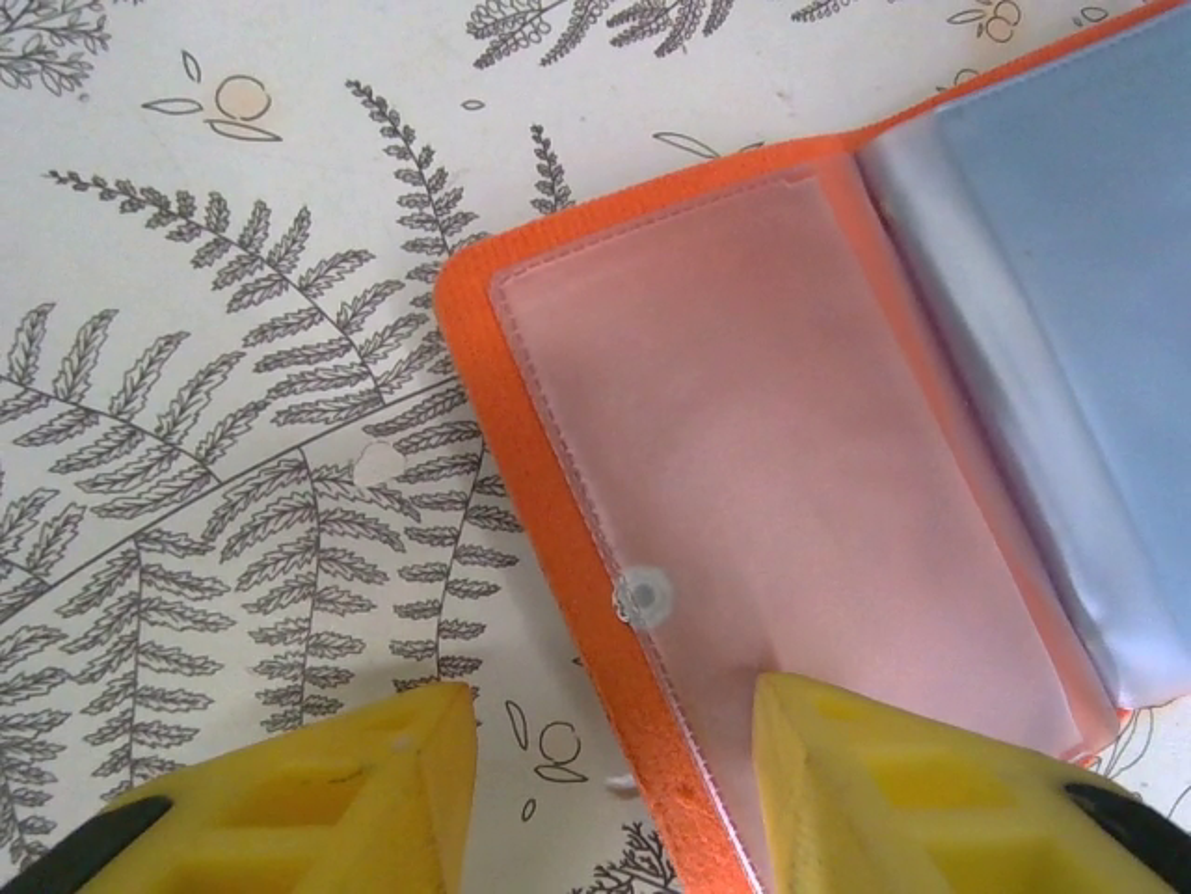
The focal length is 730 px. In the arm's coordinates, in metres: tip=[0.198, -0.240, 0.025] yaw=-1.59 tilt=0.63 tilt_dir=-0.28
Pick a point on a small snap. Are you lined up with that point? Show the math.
Small snap: pixel (642, 596)
Where the gripper would land if lowered straight down: (613, 710)
Offset right in the picture ~ 0.004 m
Offset up in the picture ~ 0.015 m
Picture right, in the arm's axes = (cos(yaw), sin(yaw)) = (cos(-1.59), sin(-1.59)) = (-0.019, -1.000)
Picture up, in the arm's axes = (-sin(yaw), cos(yaw)) = (1.000, -0.019)
Move = offset right * picture right + offset up * picture up = 0.004 * (-0.019, -1.000) + 0.015 * (1.000, -0.019) = (0.015, -0.004) m
Goal = tip + move = (0.198, -0.240) + (0.015, -0.004) = (0.213, -0.244) m
Length of the move = sqrt(0.015**2 + (-0.004)**2) = 0.016 m
Lined up (within 0.02 m)? 0.016 < 0.02, so yes
